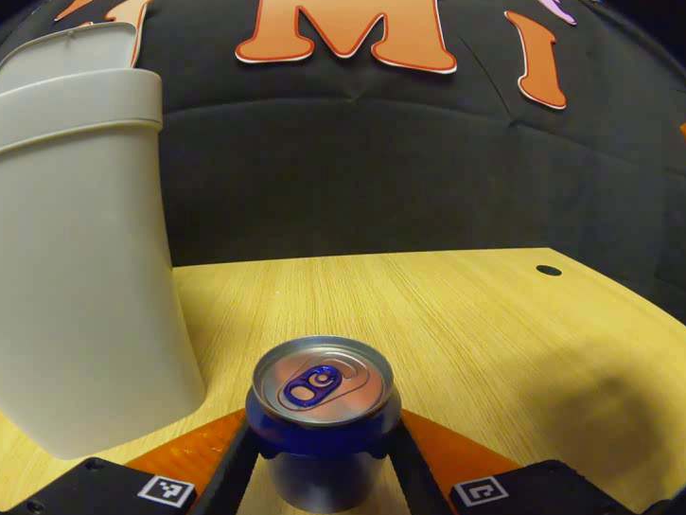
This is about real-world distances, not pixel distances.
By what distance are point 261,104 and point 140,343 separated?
1.375 ft

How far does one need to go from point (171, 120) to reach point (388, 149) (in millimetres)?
368

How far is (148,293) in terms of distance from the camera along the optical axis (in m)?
0.170

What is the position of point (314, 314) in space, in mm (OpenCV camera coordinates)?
(-37, 86, 387)

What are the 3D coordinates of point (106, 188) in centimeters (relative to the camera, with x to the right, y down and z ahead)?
(-13.5, -5.0, 13.0)

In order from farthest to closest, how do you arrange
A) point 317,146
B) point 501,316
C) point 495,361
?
point 317,146 > point 501,316 > point 495,361

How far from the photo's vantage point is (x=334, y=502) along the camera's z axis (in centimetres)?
10.3

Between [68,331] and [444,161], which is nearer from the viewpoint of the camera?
[68,331]

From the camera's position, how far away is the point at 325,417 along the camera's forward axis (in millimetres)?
86

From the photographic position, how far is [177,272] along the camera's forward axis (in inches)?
20.44

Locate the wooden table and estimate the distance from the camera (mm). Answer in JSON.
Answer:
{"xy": [491, 336], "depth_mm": 325}

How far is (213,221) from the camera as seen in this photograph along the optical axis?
502 millimetres

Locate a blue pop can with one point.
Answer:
(321, 383)

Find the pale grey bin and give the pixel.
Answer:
(46,270)

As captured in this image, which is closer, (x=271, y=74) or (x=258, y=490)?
(x=258, y=490)

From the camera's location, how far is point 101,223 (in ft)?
0.437

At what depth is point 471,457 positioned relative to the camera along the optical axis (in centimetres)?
7.8

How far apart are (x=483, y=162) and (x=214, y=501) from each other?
0.610 metres

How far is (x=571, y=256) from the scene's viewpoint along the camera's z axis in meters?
0.657

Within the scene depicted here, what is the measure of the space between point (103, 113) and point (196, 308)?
35.1 centimetres
